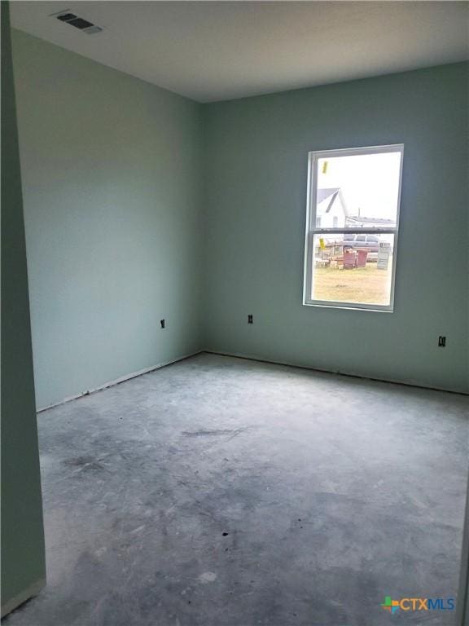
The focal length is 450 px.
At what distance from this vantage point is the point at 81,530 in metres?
2.13

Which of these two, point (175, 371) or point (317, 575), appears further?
point (175, 371)

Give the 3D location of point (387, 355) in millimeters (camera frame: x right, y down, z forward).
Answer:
(1503, 419, 4414)

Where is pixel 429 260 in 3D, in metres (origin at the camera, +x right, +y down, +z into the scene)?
(1.78, -0.48, 4.12)

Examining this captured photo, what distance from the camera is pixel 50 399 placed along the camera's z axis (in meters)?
3.66

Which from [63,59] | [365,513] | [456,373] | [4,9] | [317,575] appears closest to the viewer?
[4,9]

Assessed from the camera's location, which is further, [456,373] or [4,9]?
[456,373]

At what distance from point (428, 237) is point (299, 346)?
1.69 metres

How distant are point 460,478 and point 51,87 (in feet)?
12.8

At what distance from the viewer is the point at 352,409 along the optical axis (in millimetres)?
3701

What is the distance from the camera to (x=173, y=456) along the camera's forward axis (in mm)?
2873

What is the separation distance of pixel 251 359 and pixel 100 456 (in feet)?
8.52

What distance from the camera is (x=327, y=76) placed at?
13.4ft

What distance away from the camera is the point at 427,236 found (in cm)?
411

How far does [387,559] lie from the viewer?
6.48 feet

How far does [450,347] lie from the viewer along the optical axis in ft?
13.5

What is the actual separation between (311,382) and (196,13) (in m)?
3.15

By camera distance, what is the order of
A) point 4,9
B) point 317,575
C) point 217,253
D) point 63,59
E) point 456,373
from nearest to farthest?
1. point 4,9
2. point 317,575
3. point 63,59
4. point 456,373
5. point 217,253

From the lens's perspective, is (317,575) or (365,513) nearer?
(317,575)

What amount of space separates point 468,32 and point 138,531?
378 centimetres

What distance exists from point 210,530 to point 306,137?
3.78 m

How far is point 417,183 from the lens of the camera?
4.09 metres

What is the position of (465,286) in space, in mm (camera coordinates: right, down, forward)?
(2040, -234, 3984)
